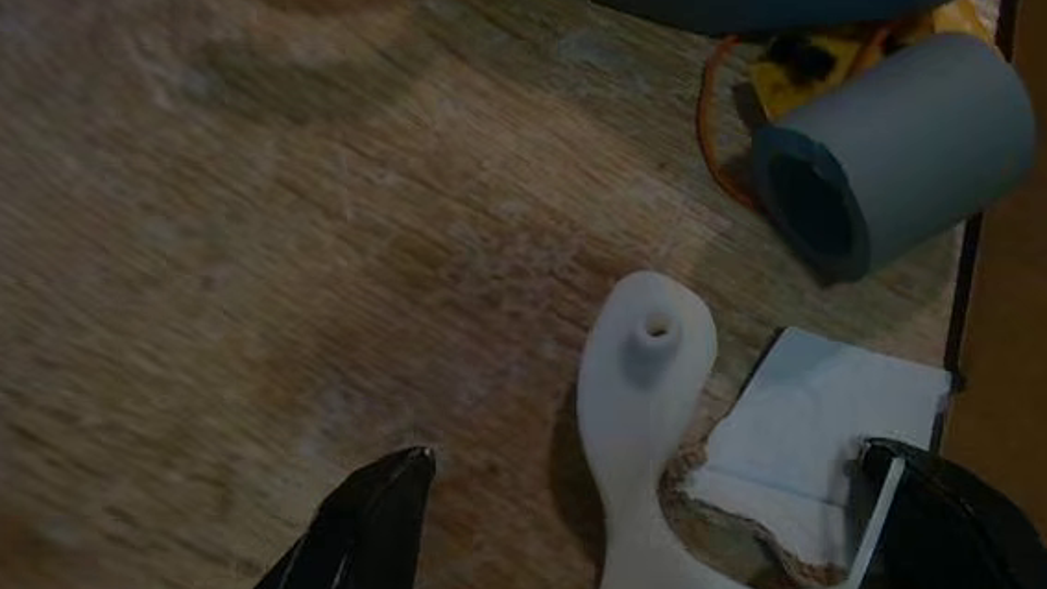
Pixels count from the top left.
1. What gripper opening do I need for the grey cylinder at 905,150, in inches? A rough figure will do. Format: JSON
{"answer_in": 1}
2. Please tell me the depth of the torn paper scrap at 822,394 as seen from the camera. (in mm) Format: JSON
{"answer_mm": 114}
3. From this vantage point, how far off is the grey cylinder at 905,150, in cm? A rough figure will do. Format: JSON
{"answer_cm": 10}
